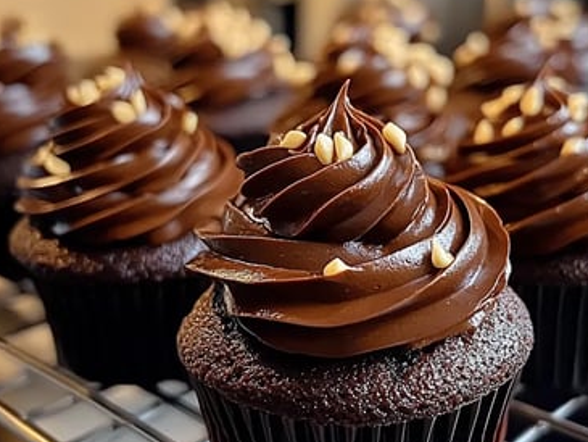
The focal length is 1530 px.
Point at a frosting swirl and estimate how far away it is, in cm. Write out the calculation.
Location: (351, 242)
Edge pixels: (200, 233), (506, 265)
Size in pixels = √((506 - 200)² + (265 - 233)²) = 308 px
True size ≈ 6.0 cm
Depth = focal length · true size / size in pixels = 1530 · 6.0 / 308 = 29.8 cm
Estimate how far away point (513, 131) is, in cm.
36.7
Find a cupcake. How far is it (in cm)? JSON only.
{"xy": [353, 337], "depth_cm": 28.6}
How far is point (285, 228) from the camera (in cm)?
30.1
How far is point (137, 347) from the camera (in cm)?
37.6
